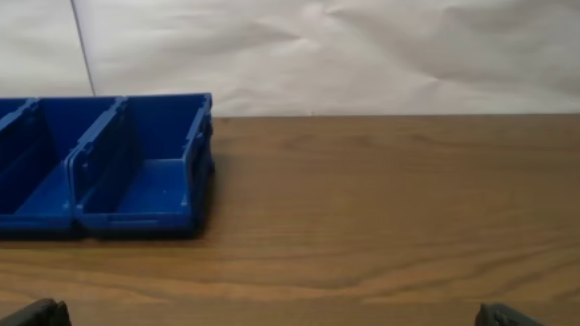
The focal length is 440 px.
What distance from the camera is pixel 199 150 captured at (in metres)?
0.41

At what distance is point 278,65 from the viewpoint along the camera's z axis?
583 millimetres

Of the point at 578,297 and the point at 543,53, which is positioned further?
the point at 543,53

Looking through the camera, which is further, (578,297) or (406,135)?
(406,135)

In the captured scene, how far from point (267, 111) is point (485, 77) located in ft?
0.99

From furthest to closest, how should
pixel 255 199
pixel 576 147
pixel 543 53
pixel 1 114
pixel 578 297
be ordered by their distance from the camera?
pixel 543 53 → pixel 576 147 → pixel 1 114 → pixel 255 199 → pixel 578 297

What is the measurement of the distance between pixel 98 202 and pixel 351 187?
0.25 m

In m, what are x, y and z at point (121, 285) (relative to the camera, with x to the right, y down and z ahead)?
(-0.134, 0.097, 0.337)

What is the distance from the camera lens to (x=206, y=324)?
0.31 m

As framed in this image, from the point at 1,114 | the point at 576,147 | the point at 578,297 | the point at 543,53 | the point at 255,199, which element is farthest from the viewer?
the point at 543,53

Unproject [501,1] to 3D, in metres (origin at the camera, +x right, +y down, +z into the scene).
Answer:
(0.262, -0.201, 0.551)

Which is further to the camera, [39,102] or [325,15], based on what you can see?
[325,15]

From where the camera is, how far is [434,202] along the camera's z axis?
0.44m

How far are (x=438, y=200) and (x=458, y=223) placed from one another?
0.125 feet

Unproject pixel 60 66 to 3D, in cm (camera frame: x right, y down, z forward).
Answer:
(-31.2, -13.1, 58.0)

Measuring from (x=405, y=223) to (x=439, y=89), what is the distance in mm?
277

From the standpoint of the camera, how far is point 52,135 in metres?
0.49

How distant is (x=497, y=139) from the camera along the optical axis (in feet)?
1.84

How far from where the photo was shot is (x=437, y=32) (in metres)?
0.57

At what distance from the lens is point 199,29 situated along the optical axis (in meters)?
0.56

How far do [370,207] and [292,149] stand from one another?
0.15 metres

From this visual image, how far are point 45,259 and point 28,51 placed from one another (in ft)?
1.12

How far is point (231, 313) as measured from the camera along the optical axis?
0.31 meters
